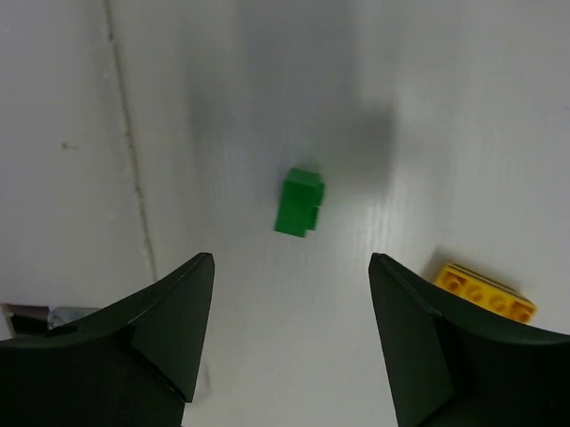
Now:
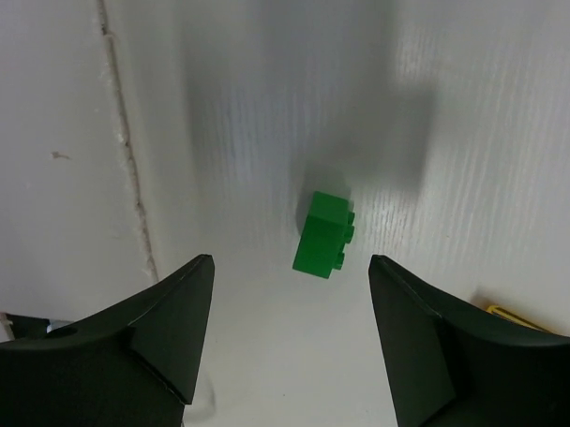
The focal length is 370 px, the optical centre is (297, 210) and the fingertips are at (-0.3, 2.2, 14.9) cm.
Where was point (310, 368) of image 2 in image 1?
[297, 338]
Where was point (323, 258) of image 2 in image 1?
[300, 221]
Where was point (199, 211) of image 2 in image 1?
[192, 191]
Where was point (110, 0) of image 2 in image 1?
[116, 11]
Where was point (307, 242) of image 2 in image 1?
[286, 207]
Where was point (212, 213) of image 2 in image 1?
[204, 193]
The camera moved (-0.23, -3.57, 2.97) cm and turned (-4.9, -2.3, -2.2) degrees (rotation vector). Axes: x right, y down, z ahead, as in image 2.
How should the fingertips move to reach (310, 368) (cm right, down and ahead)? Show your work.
In image 1: (297, 338)
Lens distortion: small
With the camera's turn undone = (297, 338) rotated by (4.9, 2.3, 2.2) degrees = (307, 304)
Disparity in y = 304 - 368 = -64 px
Pixels from centre = 304 - 210 = 94 px
Depth = (focal length × move down - pixels from centre × move ahead) / disparity = (370 × (-3.57) - 94 × 2.97) / (-64) = (-1320.9 - 279.18) / (-64) = -1600.08 / (-64) = 25.0 cm
Right of the camera = (x - centre x) × depth / focal length = (310 - 297) × 25.0 / 370 = 0.9 cm
Down from the camera = (y - centre y) × depth / focal length = (368 - 210) × 25.0 / 370 = 10.7 cm
Offset = (right, down, depth) - fingertips = (0.9, 10.7, 25.0) - (-0.3, 2.2, 14.9) = (1.2, 8.5, 10.1) cm
Between the fingers? no
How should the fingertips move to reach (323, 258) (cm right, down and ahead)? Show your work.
In image 1: (300, 221)
Lens distortion: small
With the camera's turn undone = (300, 221) rotated by (4.9, 2.3, 2.2) degrees = (315, 190)
Disparity in y = 190 - 258 = -68 px
Pixels from centre = 190 - 210 = -20 px
Depth = (focal length × move down - pixels from centre × move ahead) / disparity = (370 × (-3.57) - (-20) × 2.97) / (-68) = (-1320.9 - (-59.4)) / (-68) = -1261.5 / (-68) = 18.6 cm
Right of the camera = (x - centre x) × depth / focal length = (323 - 297) × 18.6 / 370 = 1.3 cm
Down from the camera = (y - centre y) × depth / focal length = (258 - 210) × 18.6 / 370 = 2.4 cm
Offset = (right, down, depth) - fingertips = (1.3, 2.4, 18.6) - (-0.3, 2.2, 14.9) = (1.6, 0.2, 3.7) cm
Between the fingers? no
